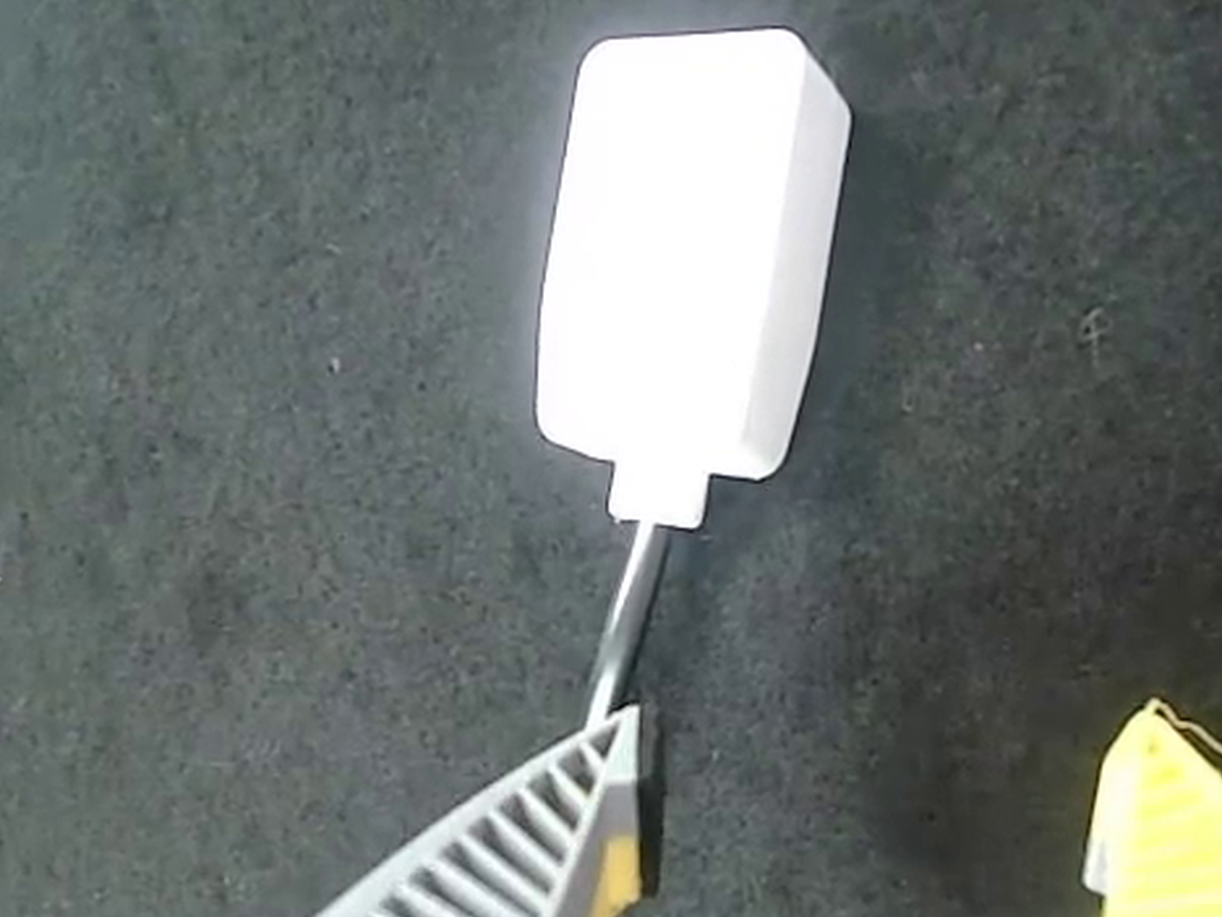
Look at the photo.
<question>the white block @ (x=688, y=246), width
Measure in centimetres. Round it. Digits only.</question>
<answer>3</answer>
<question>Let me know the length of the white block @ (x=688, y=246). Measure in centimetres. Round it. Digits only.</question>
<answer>6</answer>
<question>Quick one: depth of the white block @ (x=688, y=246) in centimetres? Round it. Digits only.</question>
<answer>14</answer>
